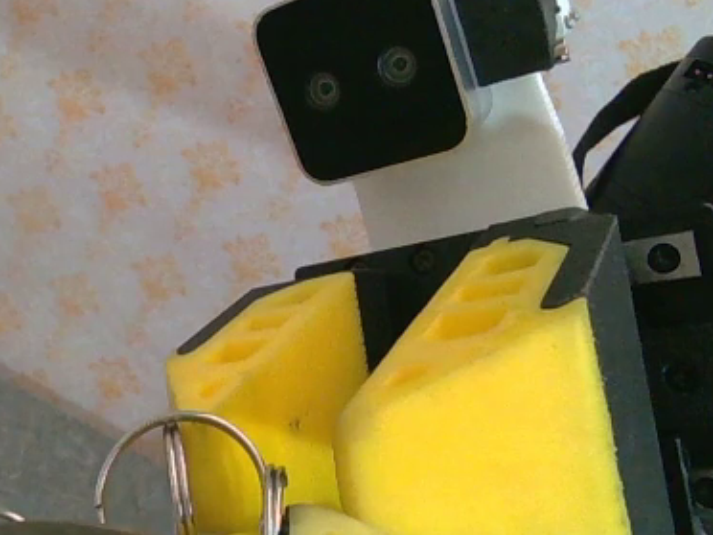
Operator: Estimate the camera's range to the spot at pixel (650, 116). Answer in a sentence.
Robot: The camera is separated from the spot at pixel (650, 116) by 22.8 centimetres.
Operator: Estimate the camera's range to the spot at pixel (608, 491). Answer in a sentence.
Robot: The camera is separated from the spot at pixel (608, 491) by 9.6 centimetres.
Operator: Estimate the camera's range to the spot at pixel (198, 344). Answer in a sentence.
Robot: The camera is separated from the spot at pixel (198, 344) by 13.3 centimetres.
